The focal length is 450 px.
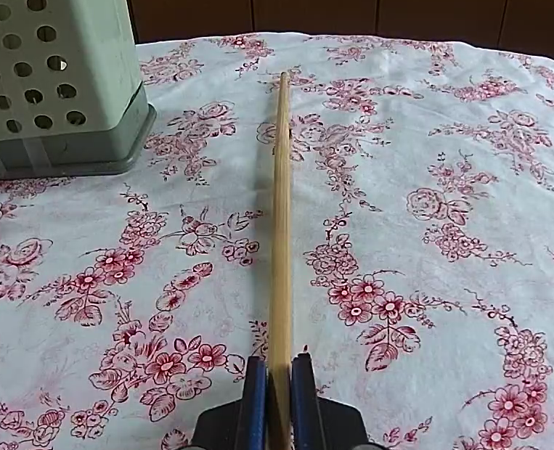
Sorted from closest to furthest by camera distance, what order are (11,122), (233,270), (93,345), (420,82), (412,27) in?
1. (93,345)
2. (233,270)
3. (11,122)
4. (420,82)
5. (412,27)

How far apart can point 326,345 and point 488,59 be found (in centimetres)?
26.0

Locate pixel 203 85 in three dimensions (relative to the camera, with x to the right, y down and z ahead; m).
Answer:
(-0.043, -0.083, 0.253)

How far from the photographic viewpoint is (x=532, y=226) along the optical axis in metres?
0.169

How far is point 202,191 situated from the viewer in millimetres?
186

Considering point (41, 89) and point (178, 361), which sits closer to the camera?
point (178, 361)

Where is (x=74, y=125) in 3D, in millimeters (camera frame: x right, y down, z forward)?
(-90, -46, 183)

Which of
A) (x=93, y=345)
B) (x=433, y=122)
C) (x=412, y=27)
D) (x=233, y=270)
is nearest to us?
(x=93, y=345)

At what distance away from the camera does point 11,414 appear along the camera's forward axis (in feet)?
0.381

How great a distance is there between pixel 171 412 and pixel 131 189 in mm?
105

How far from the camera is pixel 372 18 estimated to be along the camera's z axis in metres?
1.230

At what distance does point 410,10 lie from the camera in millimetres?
1199

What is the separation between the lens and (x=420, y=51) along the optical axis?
11.10 inches

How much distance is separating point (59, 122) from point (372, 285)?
5.91 inches

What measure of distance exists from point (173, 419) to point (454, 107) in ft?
0.701

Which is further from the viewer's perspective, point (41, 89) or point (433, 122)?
point (433, 122)

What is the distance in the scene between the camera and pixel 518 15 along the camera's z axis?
3.797ft

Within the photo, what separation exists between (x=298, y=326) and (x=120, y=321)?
6.0 centimetres

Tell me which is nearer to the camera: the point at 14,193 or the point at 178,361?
the point at 178,361

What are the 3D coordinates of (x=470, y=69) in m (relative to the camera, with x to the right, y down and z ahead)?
(0.131, -0.108, 0.272)

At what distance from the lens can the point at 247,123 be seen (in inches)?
8.73

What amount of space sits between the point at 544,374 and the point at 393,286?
0.061m

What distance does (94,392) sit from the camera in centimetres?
12.3
